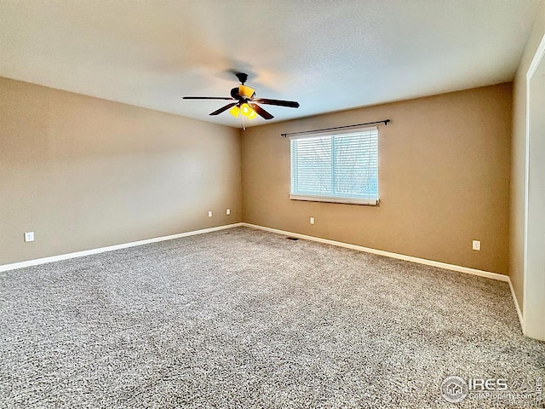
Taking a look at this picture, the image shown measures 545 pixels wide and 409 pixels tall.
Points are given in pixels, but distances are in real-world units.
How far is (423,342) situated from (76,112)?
507cm

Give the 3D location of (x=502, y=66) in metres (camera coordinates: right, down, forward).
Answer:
(2.35, -1.40, 2.74)

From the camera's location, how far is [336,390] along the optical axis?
1536 mm

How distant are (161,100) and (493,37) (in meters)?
4.11

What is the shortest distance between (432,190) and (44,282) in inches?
198

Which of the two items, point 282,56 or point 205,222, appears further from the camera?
point 205,222

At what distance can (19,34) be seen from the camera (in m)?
2.23

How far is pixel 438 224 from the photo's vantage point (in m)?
3.70

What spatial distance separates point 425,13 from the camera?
75.5 inches

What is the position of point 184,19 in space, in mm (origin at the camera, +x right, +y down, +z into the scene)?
(-658, -1382, 2002)

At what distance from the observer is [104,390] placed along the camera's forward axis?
1527 mm

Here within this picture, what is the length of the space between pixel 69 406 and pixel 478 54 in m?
4.03

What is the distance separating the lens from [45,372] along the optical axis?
5.45 feet

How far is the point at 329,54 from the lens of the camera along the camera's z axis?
2.56m

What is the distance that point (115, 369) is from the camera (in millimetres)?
1699

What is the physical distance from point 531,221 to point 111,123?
5331 mm

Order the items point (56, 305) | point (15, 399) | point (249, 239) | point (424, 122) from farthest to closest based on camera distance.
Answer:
point (249, 239)
point (424, 122)
point (56, 305)
point (15, 399)

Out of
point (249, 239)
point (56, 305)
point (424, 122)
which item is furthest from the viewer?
point (249, 239)

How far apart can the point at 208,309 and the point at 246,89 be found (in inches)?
90.1

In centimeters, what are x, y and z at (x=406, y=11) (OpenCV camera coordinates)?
(95, -136, 190)

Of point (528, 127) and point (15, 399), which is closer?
point (15, 399)

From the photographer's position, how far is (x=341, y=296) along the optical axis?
2.78m

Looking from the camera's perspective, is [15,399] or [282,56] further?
[282,56]
